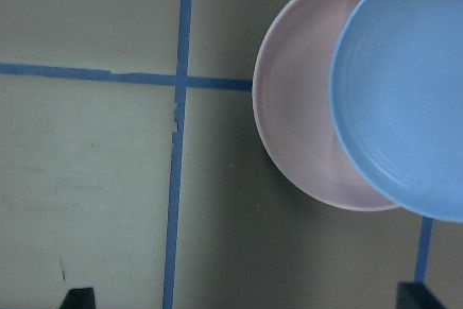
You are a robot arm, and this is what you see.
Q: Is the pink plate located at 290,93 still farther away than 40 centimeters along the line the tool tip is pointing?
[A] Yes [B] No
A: B
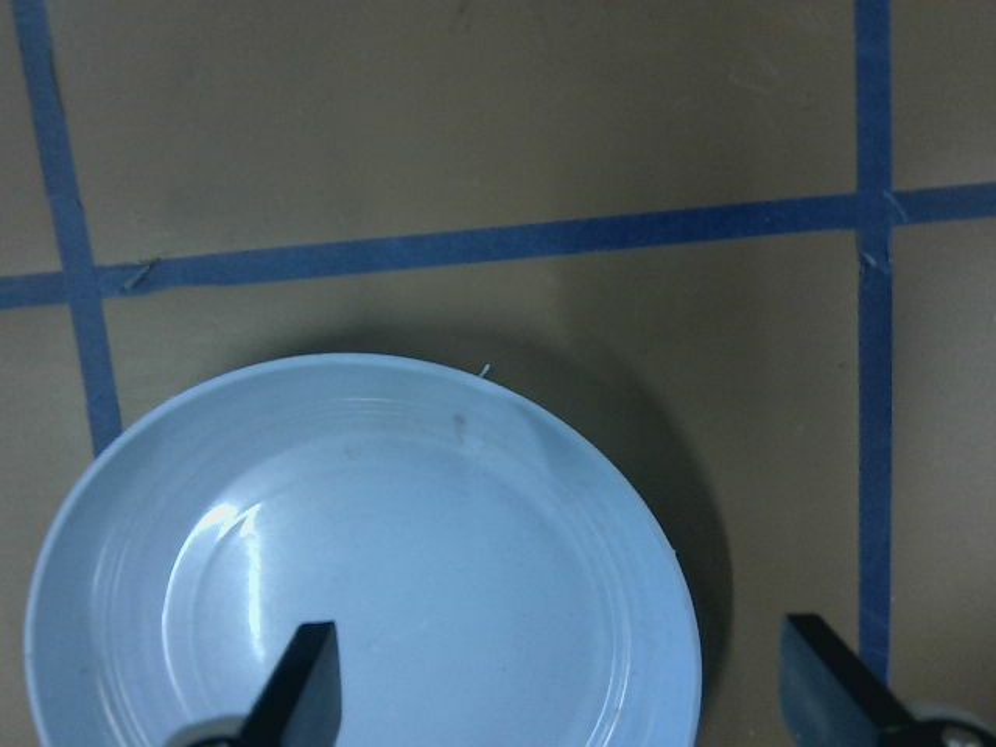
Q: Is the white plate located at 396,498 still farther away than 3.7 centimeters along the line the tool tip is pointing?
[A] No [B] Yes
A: B
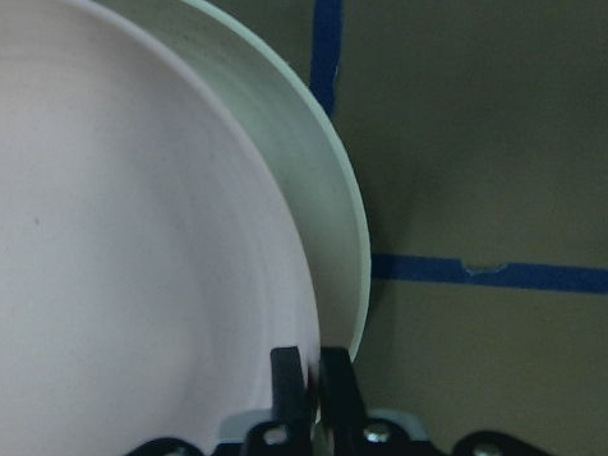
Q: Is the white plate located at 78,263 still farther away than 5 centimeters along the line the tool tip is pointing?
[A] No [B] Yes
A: A
